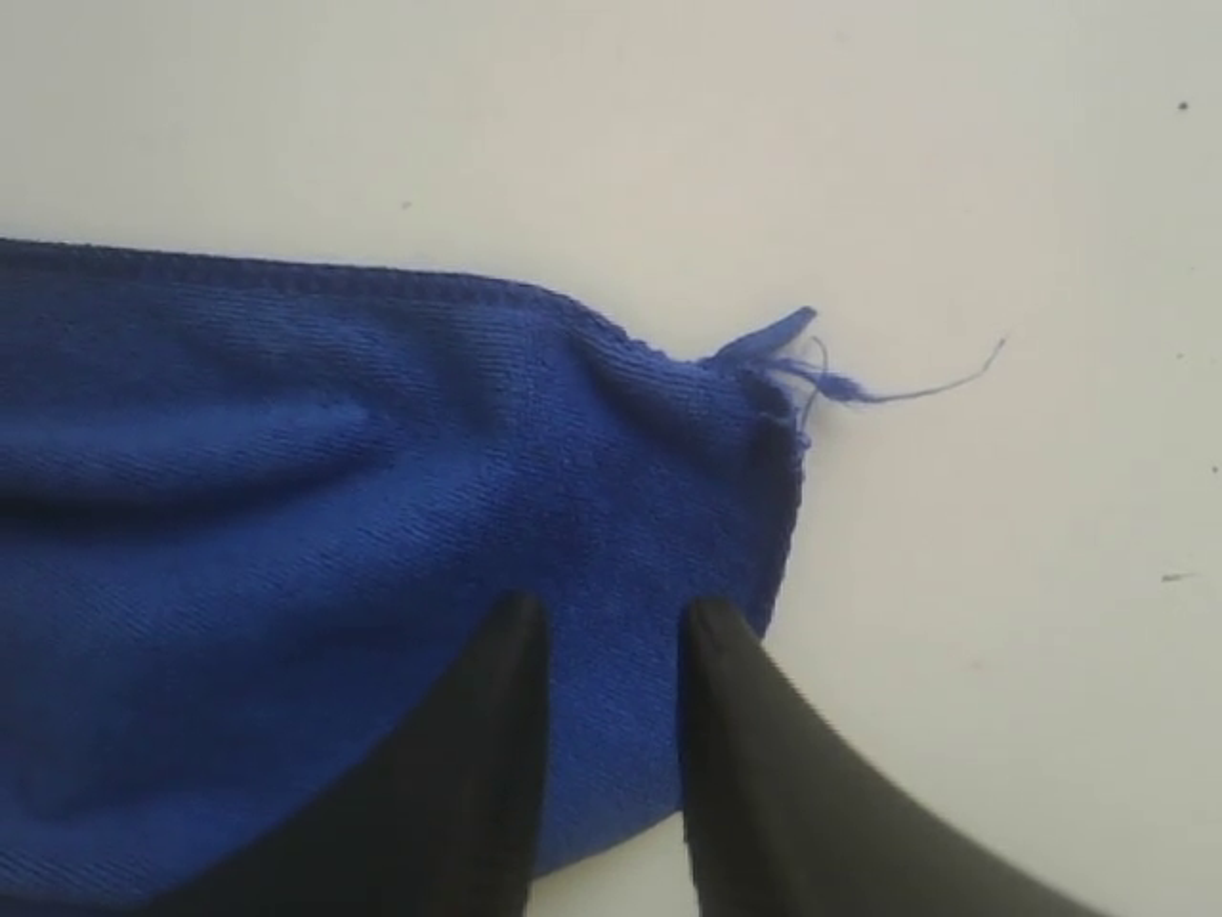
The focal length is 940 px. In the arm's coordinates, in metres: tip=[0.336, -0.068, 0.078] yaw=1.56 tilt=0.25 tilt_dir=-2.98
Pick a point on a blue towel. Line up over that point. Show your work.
Blue towel: pixel (281, 472)
Going straight down, the gripper lands at: (615, 542)
Gap right in the image ≈ -0.065 m
Gap up in the image ≈ 0.013 m
Image right, in the arm's axes = (cos(yaw), sin(yaw)) = (cos(1.56), sin(1.56)) = (0.011, 1.000)
Image up, in the arm's axes = (-sin(yaw), cos(yaw)) = (-1.000, 0.011)
Move = gap right × image right + gap up × image up = -0.065 × (0.011, 1.000) + 0.013 × (-1.000, 0.011) = (-0.014, -0.065) m
Goal = tip + move = (0.336, -0.068) + (-0.014, -0.065) = (0.322, -0.133) m
Distance to move = √((-0.014)² + (-0.065)²) = 0.066 m
Lined up already (within 0.02 m)? 0.066 ≥ 0.02, so no
